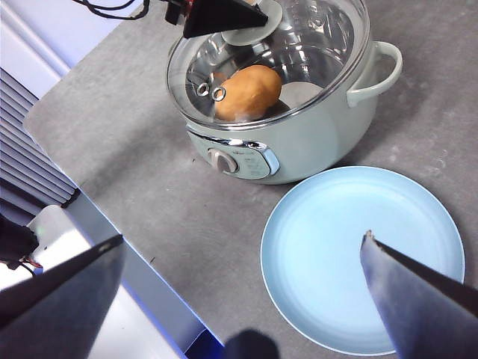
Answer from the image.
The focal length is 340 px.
Suppose the lid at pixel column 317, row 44 stays put and the knob gets nudged away from it. Seen from the camera, does the knob slide right or left?
left
If the knob were in the middle of the frame, which direction, left or right, would the camera turn to put the lid there instead?
right
If this photo were rotated 180 degrees, which would then sit nearer the bottom edge, the knob or the lid?
the lid
Taking the top-left corner as the origin, which would have the minimum y pixel coordinate, the knob or the orange-brown potato?
the orange-brown potato
